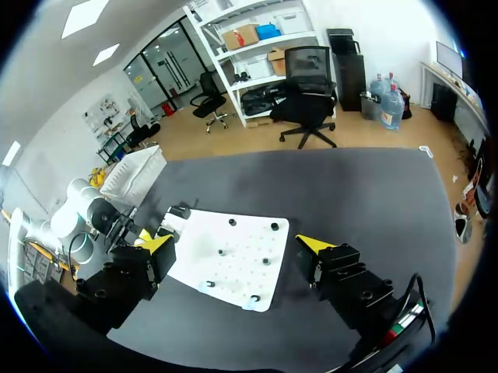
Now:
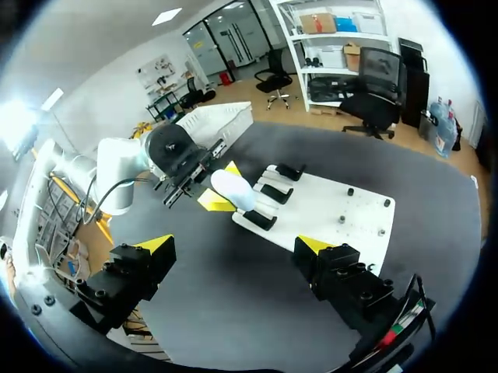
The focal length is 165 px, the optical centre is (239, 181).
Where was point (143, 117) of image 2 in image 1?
[96, 162]
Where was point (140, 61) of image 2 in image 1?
[86, 104]
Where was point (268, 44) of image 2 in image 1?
[202, 67]
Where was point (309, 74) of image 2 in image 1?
[240, 90]
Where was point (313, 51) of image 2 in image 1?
[242, 65]
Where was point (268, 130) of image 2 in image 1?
[175, 170]
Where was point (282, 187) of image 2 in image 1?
[177, 227]
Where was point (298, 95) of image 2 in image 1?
[234, 112]
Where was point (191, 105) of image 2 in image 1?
[137, 143]
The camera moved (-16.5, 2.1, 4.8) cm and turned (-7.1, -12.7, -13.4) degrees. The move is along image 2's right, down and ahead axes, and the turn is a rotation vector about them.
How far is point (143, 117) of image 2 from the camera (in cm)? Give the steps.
Match in image 1: (96, 162)
Lens distortion: too large to triangulate
Depth ≈ 350.8 cm
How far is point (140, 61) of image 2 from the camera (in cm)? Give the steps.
Match in image 1: (86, 104)
Lens distortion: too large to triangulate
Depth ≈ 282.9 cm
